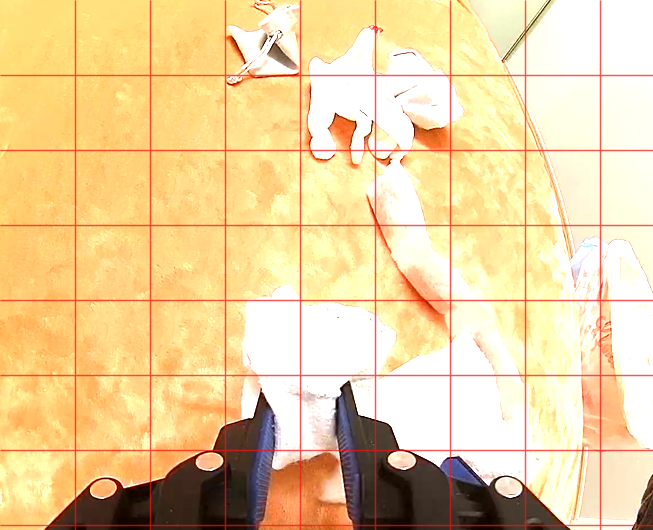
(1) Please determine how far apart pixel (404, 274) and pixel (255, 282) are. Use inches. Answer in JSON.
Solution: {"answer_in": 3.7}
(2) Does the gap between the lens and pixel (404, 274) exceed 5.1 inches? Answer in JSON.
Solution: {"answer": true}
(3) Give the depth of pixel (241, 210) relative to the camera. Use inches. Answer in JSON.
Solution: {"answer_in": 7.9}
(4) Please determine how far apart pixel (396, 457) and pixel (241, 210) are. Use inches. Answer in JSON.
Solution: {"answer_in": 6.3}
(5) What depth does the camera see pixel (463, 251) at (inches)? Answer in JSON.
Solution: {"answer_in": 9.8}
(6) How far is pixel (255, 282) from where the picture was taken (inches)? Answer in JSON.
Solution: {"answer_in": 7.3}
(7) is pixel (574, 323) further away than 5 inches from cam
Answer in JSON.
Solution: {"answer": true}
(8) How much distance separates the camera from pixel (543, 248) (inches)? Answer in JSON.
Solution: {"answer_in": 11.7}
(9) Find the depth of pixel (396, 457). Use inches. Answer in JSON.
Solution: {"answer_in": 3.0}
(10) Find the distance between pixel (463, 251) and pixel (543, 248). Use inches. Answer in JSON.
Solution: {"answer_in": 4.7}
